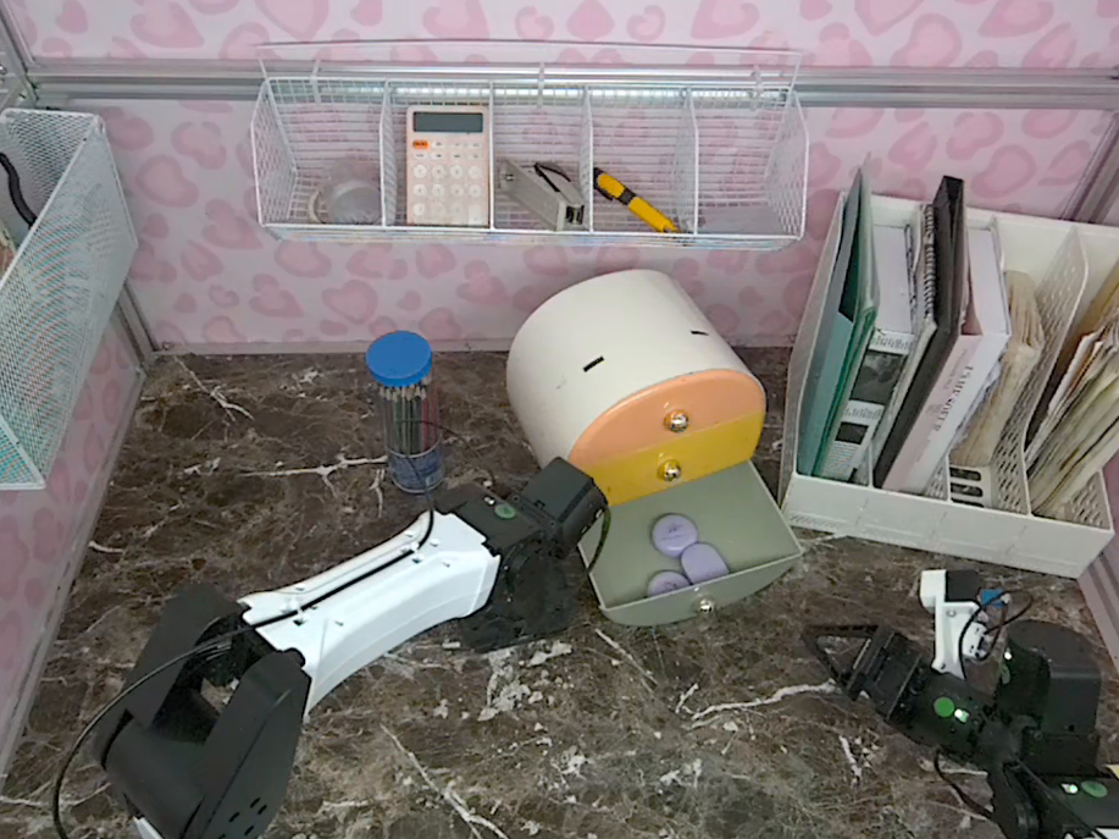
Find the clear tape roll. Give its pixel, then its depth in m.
(356, 203), 0.996 m
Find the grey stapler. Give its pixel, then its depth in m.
(532, 183), 1.034 m
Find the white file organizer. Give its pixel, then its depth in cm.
(939, 381), 85.5 cm
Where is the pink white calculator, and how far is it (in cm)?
(448, 153), 96.5 cm
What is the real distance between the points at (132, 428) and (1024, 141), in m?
1.14
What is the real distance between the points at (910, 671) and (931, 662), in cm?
2.6
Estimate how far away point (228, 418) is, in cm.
116.6
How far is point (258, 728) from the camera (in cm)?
45.9
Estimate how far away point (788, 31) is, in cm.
94.5
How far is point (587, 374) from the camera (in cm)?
88.6
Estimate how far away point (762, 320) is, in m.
1.25
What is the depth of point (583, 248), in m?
1.17
